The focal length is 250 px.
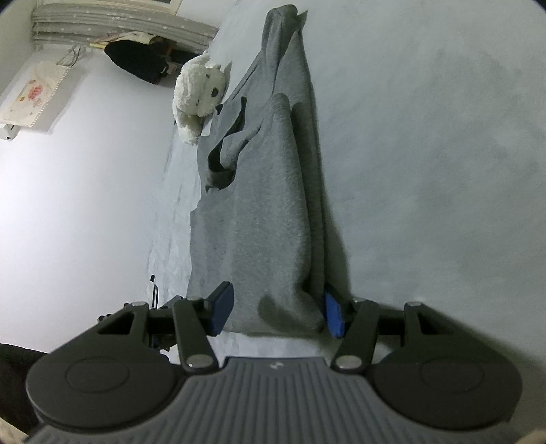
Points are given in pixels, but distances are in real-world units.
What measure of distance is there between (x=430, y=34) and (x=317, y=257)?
0.522 ft

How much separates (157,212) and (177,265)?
2.474ft

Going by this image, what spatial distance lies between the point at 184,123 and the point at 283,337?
577mm

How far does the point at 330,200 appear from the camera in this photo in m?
0.160

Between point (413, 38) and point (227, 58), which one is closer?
point (413, 38)

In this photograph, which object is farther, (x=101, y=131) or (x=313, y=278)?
(x=101, y=131)

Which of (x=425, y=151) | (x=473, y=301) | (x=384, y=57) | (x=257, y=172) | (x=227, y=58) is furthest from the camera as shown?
(x=227, y=58)

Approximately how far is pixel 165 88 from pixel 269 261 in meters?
2.706

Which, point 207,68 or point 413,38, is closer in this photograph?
point 413,38

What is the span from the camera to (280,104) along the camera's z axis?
0.616ft

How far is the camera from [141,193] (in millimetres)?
1844

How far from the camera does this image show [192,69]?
0.471m

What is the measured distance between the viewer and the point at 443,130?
0.095 m

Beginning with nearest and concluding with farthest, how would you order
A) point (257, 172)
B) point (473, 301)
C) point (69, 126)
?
point (473, 301)
point (257, 172)
point (69, 126)

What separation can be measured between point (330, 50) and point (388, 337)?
0.224 metres

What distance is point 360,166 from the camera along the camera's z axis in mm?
142

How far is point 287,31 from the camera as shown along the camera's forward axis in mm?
237

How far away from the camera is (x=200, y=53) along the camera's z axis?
6.774 ft

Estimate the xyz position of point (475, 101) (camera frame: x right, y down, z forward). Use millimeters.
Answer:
(93, -58, 79)

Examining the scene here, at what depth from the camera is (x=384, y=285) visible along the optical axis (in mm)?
114

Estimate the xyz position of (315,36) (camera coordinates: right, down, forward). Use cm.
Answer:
(4.3, -20.2, 21.2)

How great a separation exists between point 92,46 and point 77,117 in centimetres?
97.6

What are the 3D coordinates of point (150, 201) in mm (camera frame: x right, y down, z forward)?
(-1007, -200, 1872)
